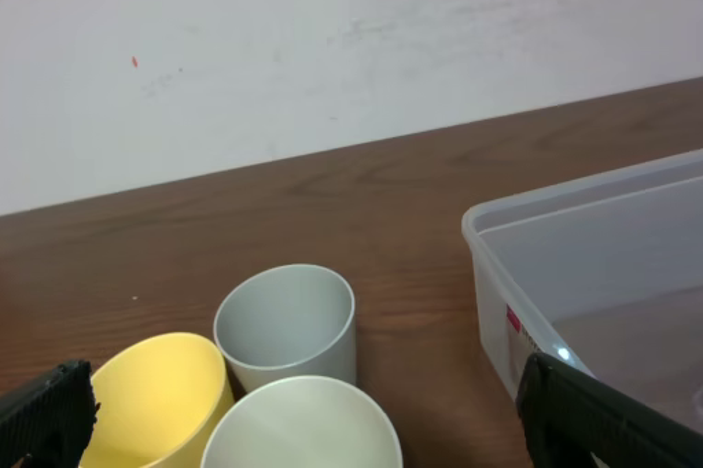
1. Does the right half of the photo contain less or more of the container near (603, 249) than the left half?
more
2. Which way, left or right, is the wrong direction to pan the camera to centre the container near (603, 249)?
left
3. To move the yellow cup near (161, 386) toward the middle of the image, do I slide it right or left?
right
